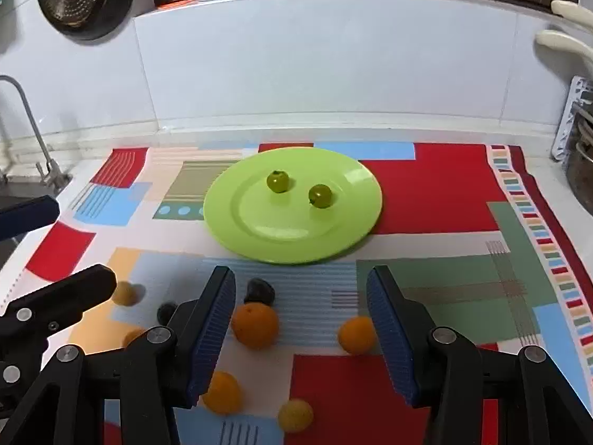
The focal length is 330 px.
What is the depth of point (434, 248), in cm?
33.1
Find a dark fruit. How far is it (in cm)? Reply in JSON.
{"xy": [259, 290], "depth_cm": 27.8}
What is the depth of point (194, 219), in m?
0.393
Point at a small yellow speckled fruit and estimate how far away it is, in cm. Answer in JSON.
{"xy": [294, 414], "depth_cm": 18.7}
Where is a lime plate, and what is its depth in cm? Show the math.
Location: (259, 224)
Edges: (203, 205), (381, 205)
Apparent size = 381 - 203 = 178 px
Physical size ~ 21.3 cm
Depth = focal length * physical size / apparent size = 330 * 21.3 / 178 = 39.5 cm
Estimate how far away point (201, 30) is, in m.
0.417
